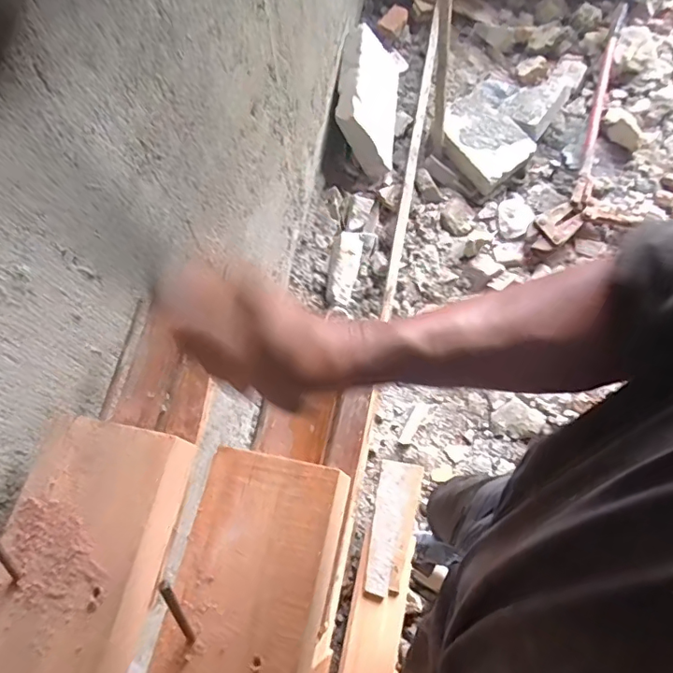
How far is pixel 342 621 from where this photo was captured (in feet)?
3.78

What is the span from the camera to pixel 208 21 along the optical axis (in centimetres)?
64.0

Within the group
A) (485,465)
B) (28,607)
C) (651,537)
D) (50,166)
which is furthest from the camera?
(485,465)

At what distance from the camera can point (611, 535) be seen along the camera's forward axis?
23.1 centimetres

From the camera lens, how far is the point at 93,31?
43.6cm

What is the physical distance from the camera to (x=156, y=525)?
384 millimetres

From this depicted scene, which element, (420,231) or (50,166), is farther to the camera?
(420,231)

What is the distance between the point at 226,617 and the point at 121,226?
377mm

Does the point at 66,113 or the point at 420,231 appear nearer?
the point at 66,113

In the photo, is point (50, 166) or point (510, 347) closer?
point (510, 347)

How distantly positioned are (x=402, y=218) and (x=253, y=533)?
1.21 m

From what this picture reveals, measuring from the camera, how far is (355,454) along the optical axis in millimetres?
449

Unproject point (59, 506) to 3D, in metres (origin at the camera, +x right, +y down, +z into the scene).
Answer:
(-0.207, 0.127, 0.390)

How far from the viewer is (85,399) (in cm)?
51.7

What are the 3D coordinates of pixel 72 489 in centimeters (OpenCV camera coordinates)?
(-19.9, 11.5, 39.4)

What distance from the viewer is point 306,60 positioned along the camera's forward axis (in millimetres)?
1112

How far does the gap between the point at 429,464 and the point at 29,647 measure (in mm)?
1018

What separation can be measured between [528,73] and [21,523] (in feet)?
5.71

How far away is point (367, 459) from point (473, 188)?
0.85m

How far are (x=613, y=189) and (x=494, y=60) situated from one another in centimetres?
60.4

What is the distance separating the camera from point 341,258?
145.9 centimetres

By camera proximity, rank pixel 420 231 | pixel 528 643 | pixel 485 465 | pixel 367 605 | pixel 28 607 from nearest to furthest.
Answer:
1. pixel 528 643
2. pixel 28 607
3. pixel 367 605
4. pixel 485 465
5. pixel 420 231

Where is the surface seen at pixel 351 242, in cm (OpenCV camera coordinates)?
(4.3, -26.4, 146.9)
